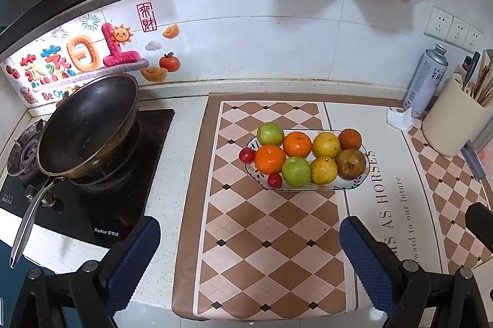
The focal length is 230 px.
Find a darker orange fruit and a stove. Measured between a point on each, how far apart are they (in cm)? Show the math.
Darker orange fruit: pixel (297, 143), depth ≈ 45.8 cm
Stove: pixel (95, 209), depth ≈ 42.9 cm
Gap in the image plane ≈ 47.8 cm
Depth gap = 45.8 - 42.9 = 2.9 cm
Total distance = √(gap in the image plane² + depth gap²) = √(47.8² + 2.9²) = 47.9 cm
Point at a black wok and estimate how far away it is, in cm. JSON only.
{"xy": [84, 132], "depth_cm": 48.9}
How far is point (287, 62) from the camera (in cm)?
56.2
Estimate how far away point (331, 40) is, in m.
0.498
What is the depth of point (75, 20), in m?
0.408
